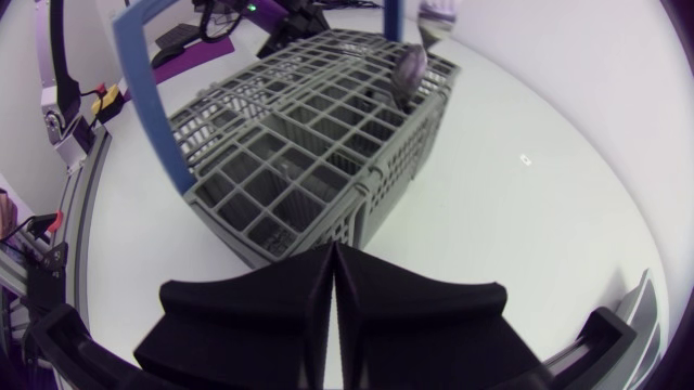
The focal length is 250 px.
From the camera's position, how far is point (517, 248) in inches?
7.85

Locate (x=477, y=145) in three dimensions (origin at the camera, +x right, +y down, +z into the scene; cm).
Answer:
(18.9, -5.0, 29.1)

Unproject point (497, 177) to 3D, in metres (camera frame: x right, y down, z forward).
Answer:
(0.197, -0.007, 0.258)

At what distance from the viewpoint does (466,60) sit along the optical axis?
47.0cm

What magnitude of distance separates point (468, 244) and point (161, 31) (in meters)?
2.379

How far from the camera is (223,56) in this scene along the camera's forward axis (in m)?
0.509

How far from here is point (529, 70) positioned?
0.401m

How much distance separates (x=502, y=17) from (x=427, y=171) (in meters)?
0.501

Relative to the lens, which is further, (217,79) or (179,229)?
(217,79)

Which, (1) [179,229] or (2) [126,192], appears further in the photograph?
(2) [126,192]

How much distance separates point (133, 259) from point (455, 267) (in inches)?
13.34

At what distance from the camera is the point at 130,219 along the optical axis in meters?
0.231

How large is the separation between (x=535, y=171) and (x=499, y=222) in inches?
4.88

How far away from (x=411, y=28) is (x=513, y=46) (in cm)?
30.4

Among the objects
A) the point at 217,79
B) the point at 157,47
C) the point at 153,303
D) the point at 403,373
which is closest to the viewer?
the point at 403,373

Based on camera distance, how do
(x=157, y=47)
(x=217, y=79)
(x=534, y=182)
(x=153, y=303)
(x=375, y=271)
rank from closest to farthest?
(x=375, y=271) < (x=153, y=303) < (x=534, y=182) < (x=217, y=79) < (x=157, y=47)

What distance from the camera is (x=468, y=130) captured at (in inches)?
12.21

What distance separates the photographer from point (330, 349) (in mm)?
159

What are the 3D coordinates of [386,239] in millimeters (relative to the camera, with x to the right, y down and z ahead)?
(45, 52, 217)

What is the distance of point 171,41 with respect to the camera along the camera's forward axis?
67.5cm

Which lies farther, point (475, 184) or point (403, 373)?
point (475, 184)

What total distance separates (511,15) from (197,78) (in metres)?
0.736

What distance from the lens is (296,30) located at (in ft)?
0.731
